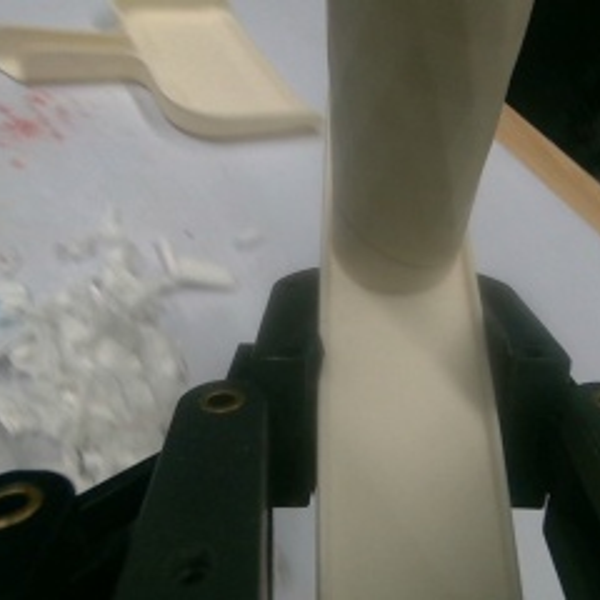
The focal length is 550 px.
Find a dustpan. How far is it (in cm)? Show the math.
Position in the image: (181, 48)
Edge pixels: (1, 68), (273, 68)
Size in the image = 273 - 1 = 272 px
Real size ≈ 18.0 cm
Depth = focal length · real size / size in the image = 550 · 18.0 / 272 = 36.4 cm
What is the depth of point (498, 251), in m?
0.344
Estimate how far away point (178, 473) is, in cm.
6.0
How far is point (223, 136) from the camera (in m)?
0.338
